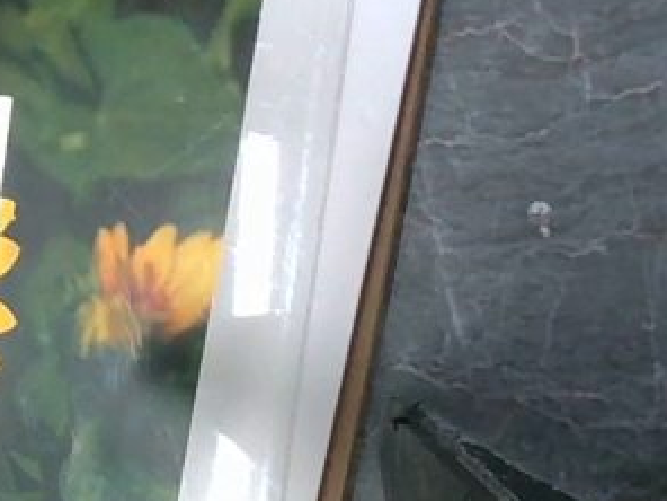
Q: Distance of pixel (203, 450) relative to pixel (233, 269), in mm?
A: About 32 mm, straight-line.
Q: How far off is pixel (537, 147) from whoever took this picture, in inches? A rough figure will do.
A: It's roughly 6 in from the lens.
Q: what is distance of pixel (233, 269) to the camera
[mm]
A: 160 mm.
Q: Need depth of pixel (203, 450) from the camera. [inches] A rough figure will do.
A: I'd say 7 in.
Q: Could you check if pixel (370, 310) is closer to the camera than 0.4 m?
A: Yes.
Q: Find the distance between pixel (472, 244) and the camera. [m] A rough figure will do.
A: The depth is 0.15 m.
